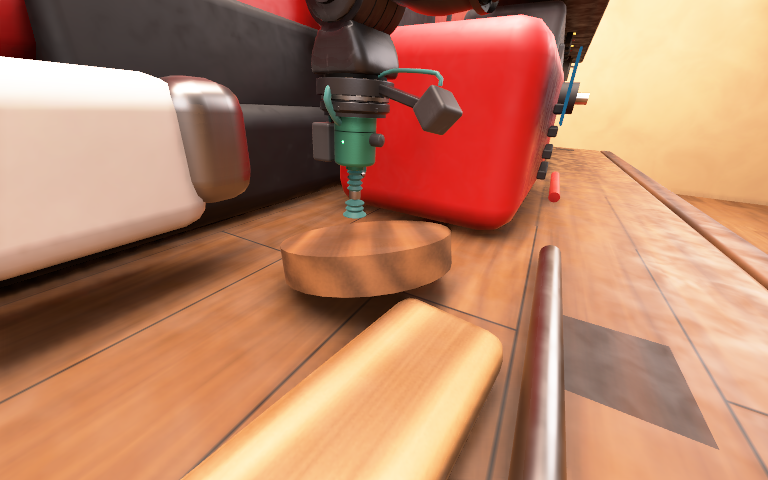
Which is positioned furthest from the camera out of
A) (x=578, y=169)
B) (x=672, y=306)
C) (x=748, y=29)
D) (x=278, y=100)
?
(x=748, y=29)

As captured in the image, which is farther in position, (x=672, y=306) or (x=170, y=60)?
(x=170, y=60)

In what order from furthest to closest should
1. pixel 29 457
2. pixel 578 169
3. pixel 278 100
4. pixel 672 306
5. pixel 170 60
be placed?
pixel 578 169 > pixel 278 100 > pixel 170 60 > pixel 672 306 > pixel 29 457

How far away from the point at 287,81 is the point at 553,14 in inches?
30.76

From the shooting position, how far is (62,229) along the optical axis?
0.21 metres

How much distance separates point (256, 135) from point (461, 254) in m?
0.37

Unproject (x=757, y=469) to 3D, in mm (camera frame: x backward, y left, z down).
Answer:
(-170, -216, 133)

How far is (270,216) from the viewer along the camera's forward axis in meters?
0.52

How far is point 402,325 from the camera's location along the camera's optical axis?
0.691ft

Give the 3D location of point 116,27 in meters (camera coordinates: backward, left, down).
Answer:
(-0.323, 0.293, -0.233)

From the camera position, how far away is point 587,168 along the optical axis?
1.17 meters

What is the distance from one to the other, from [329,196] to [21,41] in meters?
0.44

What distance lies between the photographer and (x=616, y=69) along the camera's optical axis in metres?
2.64

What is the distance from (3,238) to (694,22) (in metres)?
3.85

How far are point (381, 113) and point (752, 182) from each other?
12.553 ft

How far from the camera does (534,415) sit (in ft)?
0.55

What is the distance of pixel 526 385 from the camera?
0.19 meters

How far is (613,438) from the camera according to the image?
0.18 meters

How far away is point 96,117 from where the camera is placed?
0.687ft

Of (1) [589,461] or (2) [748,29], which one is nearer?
(1) [589,461]

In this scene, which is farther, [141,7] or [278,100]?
[278,100]

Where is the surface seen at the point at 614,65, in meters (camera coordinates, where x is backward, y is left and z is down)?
(-2.638, -2.060, -1.560)

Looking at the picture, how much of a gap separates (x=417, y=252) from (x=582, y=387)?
15.6 centimetres
